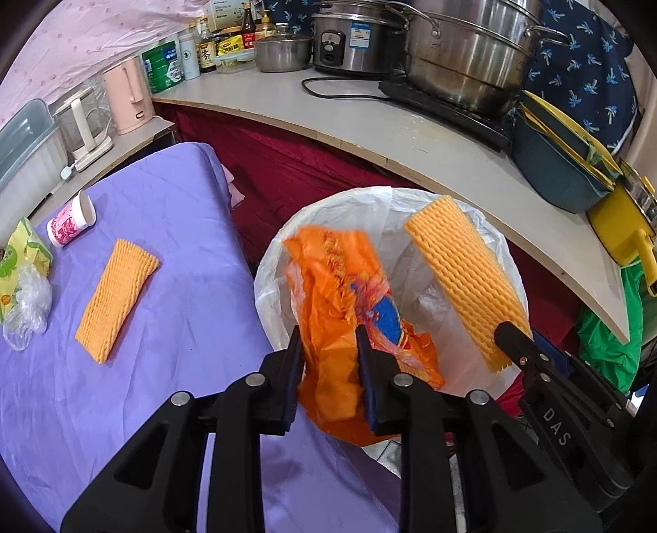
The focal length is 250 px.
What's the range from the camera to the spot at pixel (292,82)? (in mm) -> ~497 millimeters
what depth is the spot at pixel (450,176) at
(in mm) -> ~290 millimeters
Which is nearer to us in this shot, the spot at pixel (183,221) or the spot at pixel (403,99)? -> the spot at pixel (183,221)
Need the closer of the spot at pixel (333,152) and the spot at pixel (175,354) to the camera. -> the spot at pixel (175,354)
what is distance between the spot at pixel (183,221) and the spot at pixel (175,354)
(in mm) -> ~167 millimeters
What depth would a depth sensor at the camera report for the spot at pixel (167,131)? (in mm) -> ~504 millimeters
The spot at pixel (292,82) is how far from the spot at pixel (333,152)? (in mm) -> ~313 millimeters
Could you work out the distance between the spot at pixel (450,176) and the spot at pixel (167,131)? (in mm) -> ~677 millimeters
